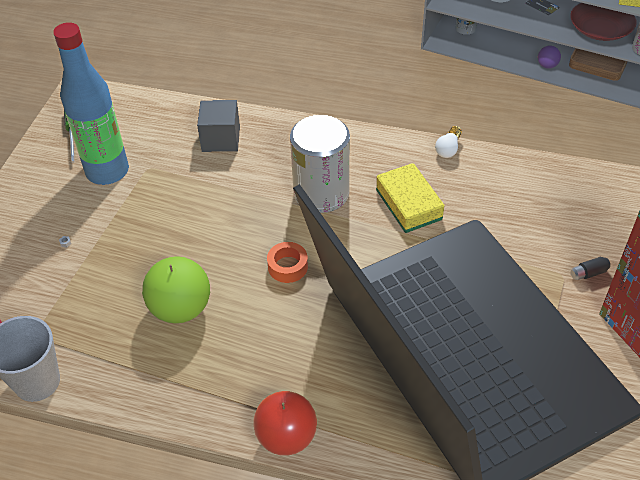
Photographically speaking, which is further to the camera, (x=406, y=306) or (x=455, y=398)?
(x=406, y=306)

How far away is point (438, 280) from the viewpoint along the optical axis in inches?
41.36

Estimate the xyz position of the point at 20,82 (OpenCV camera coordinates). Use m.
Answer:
(-0.896, -0.471, 2.618)

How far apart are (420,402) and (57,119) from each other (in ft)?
2.33

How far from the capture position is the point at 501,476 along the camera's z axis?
88.9 centimetres

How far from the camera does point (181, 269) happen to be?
0.99 metres

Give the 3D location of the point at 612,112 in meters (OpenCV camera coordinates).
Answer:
(0.830, -0.362, 2.483)

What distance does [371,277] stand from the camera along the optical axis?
105.6cm

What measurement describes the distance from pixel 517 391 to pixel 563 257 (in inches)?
8.52

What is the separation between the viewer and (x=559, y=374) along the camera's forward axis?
37.97 inches

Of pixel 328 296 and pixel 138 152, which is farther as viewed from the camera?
pixel 138 152

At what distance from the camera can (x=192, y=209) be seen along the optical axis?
3.767 feet

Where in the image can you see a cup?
(24, 351)

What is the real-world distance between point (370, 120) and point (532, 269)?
146.2cm

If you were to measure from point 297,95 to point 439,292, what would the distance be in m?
1.61

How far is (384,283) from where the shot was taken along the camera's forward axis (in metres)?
1.05

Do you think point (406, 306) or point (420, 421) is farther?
point (406, 306)

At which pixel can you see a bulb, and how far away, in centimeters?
[448,143], 118.0 centimeters

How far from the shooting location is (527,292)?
1037 mm
